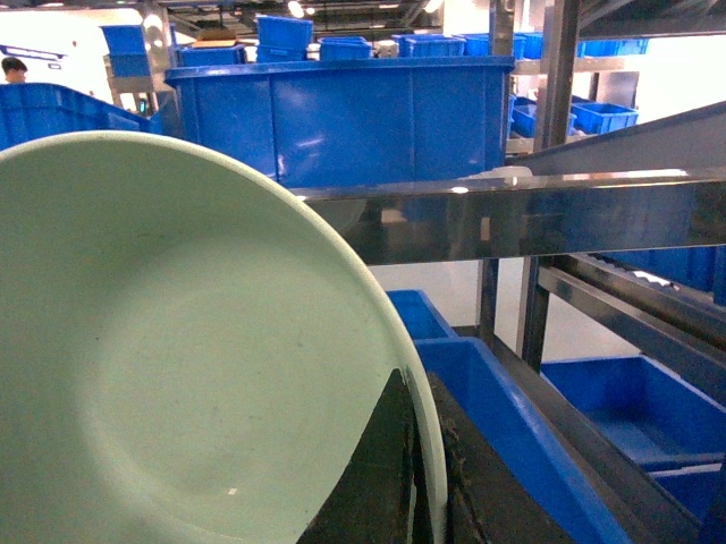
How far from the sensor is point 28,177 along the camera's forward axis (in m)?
0.090

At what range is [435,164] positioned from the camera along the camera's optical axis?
66.4 centimetres

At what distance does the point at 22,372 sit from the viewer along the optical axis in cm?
11.8

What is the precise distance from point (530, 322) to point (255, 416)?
3.416ft

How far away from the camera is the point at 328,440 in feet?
0.374

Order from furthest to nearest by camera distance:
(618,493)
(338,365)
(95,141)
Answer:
(618,493) > (338,365) > (95,141)

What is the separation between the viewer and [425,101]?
2.070 feet

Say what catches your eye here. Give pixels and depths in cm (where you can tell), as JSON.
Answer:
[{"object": "steel shelf rail", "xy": [512, 215]}, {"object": "large blue crate", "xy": [339, 119]}, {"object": "green bowl", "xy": [170, 362], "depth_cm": 12.3}]

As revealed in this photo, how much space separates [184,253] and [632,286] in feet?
2.676

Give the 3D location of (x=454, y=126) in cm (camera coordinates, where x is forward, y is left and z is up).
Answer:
(65.0, -11.9, 22.3)

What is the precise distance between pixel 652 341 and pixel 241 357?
2.245 feet

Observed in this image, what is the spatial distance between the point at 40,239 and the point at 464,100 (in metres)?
0.625

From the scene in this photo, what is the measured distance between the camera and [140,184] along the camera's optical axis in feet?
0.308

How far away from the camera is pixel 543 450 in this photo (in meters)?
0.405

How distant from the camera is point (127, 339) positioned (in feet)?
0.407

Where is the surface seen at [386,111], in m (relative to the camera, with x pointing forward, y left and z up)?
(0.629, -0.021, 0.237)

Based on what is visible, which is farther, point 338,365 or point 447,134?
point 447,134

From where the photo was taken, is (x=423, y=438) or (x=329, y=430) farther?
(x=329, y=430)
